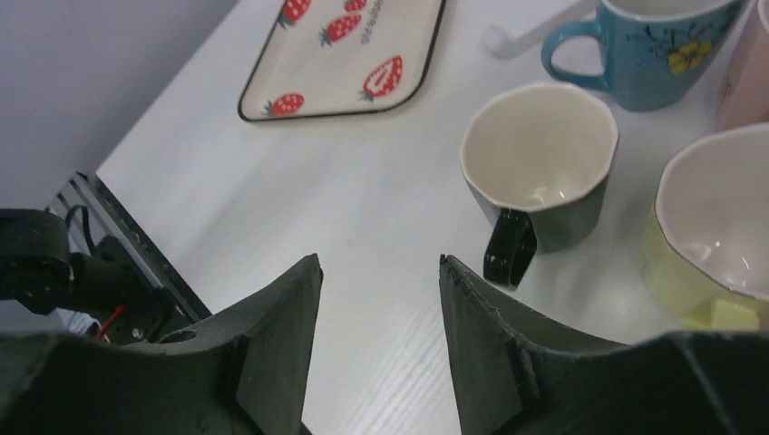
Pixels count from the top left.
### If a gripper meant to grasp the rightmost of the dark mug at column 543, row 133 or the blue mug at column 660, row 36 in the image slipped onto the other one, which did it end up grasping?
the dark mug

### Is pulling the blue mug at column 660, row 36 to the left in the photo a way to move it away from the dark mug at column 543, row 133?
no

